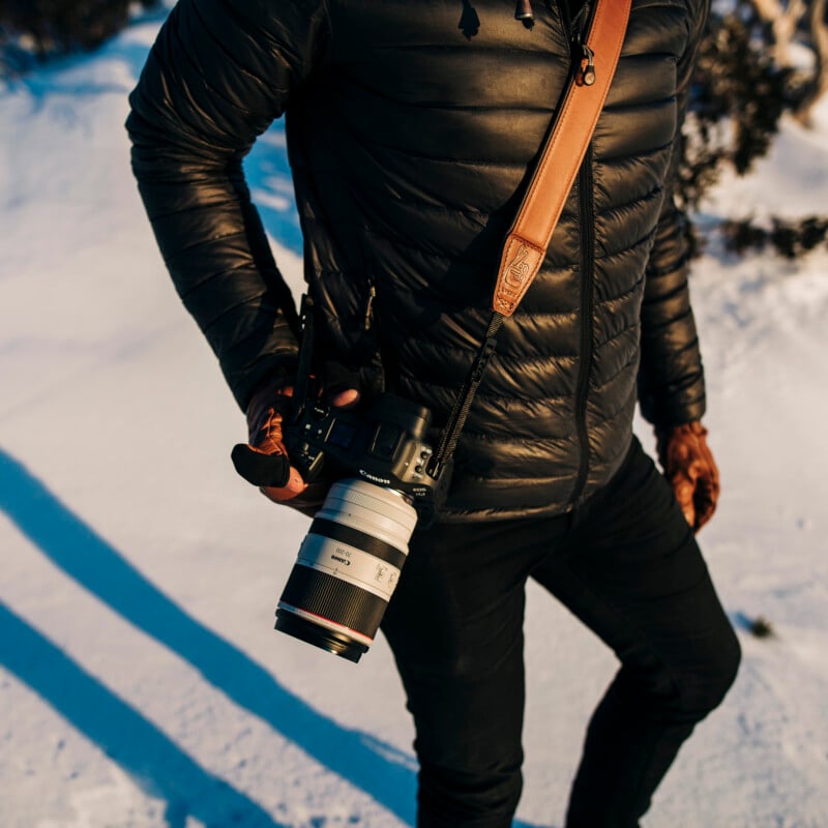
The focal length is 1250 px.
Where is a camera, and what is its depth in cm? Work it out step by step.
Location: (356, 518)
Opposite edges: (327, 650), (385, 393)
Apparent span = √((385 - 327)² + (650 - 393)²) = 263 px
Physical span ≈ 23.1 cm
Depth = focal length · physical span / apparent span = 1250 · 23.1 / 263 = 109.8 cm
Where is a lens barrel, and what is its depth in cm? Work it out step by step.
Location: (348, 567)
Opposite edges: (317, 646), (381, 486)
Apparent span = √((381 - 317)² + (646 - 486)²) = 172 px
Physical span ≈ 15.0 cm
Depth = focal length · physical span / apparent span = 1250 · 15.0 / 172 = 109.0 cm
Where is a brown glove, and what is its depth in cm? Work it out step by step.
Location: (274, 452)
Opposite edges: (275, 387), (282, 502)
Apparent span = √((282 - 275)² + (502 - 387)²) = 115 px
Physical span ≈ 10.3 cm
Depth = focal length · physical span / apparent span = 1250 · 10.3 / 115 = 112.0 cm
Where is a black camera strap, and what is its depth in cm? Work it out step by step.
Location: (466, 397)
Opposite edges: (433, 476), (499, 315)
Apparent span = √((499 - 433)² + (476 - 315)²) = 174 px
Physical span ≈ 15.5 cm
Depth = focal length · physical span / apparent span = 1250 · 15.5 / 174 = 111.4 cm
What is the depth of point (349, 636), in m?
1.083
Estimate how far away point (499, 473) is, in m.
1.182
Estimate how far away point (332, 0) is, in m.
1.024
